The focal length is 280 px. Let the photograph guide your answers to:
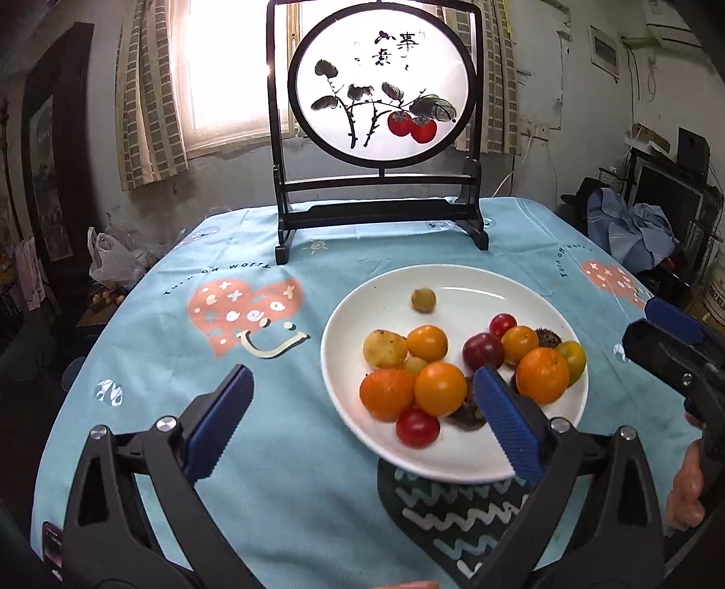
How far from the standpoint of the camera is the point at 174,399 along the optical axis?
21.0 cm

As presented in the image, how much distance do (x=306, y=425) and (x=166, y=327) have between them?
221 mm

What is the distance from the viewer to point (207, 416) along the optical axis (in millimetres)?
72

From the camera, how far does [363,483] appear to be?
0.541ft

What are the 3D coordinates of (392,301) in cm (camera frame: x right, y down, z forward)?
(3.4, 1.6, 31.7)

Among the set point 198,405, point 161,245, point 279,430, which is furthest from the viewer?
point 161,245

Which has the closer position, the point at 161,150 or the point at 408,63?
the point at 408,63

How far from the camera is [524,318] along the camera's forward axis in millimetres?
283

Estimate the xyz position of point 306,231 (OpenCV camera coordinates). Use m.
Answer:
(-0.106, -0.107, 0.518)

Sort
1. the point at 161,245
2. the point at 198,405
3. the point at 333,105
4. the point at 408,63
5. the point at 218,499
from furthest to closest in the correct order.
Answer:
1. the point at 161,245
2. the point at 333,105
3. the point at 408,63
4. the point at 218,499
5. the point at 198,405

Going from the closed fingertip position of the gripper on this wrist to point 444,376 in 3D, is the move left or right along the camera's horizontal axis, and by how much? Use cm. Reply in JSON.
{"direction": "right", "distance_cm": 5.4}

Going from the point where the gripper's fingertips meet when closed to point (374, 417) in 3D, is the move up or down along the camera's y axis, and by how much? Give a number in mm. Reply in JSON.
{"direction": "down", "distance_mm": 67}

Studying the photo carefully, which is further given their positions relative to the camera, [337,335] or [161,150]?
[161,150]

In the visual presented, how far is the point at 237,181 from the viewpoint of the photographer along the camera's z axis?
3.249ft

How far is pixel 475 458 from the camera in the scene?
16.8 centimetres

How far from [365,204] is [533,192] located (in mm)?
1044

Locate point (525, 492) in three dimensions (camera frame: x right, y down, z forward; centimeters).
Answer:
(12.5, 15.7, 14.2)

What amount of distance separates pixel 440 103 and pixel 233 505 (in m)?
0.548

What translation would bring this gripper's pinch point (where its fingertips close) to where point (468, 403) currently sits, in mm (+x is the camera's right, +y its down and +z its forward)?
(79, 53, 55)

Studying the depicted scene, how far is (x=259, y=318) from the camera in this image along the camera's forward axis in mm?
309

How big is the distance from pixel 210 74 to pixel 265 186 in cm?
60.9

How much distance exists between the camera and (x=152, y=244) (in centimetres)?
100.8

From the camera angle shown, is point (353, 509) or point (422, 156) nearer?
point (353, 509)

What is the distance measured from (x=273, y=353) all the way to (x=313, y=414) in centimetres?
8.2

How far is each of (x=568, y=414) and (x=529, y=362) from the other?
6.8 centimetres

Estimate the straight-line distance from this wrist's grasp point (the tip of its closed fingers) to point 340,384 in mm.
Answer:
97

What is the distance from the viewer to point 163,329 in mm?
279
